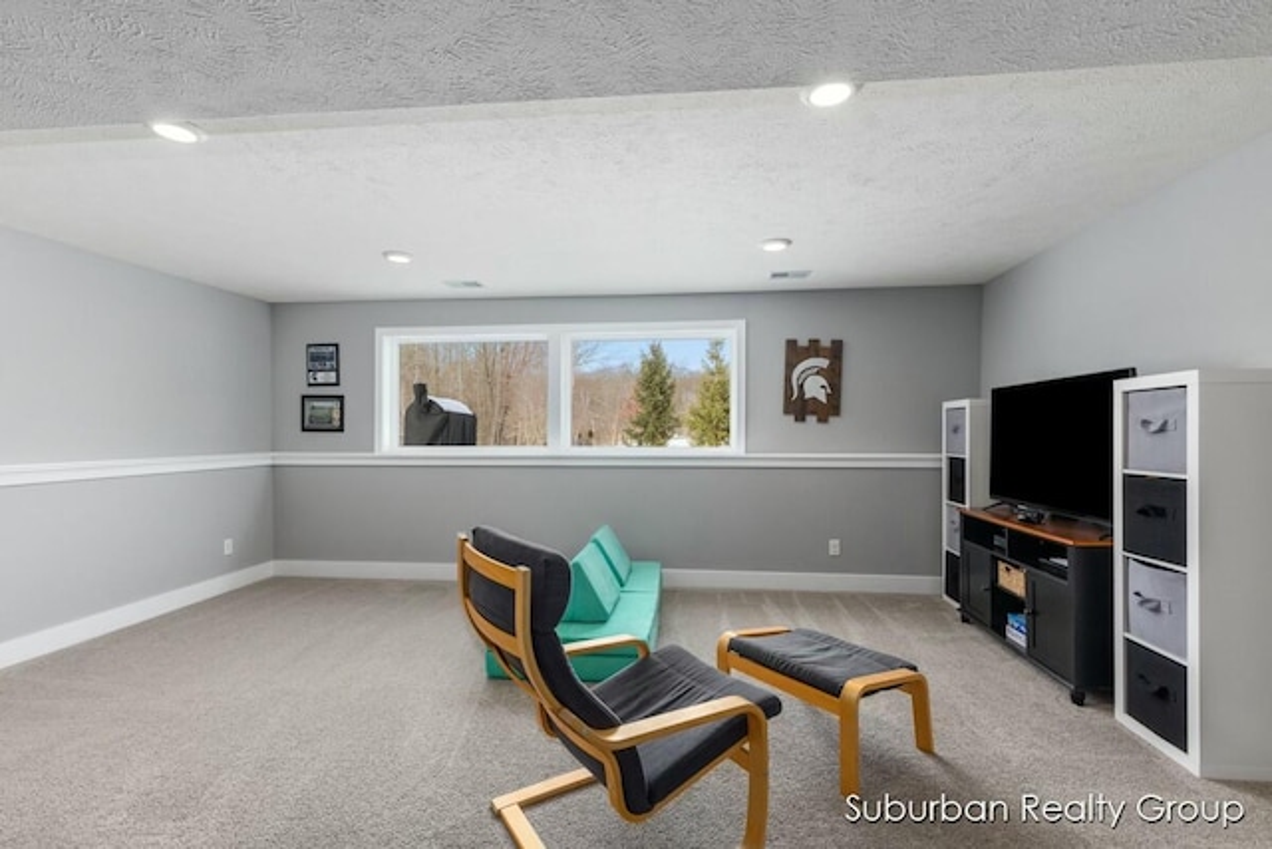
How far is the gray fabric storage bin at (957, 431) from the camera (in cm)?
407.0
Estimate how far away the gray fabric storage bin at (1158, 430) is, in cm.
229.1
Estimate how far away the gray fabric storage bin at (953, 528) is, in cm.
411.7
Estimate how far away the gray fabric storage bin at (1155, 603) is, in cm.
227.0
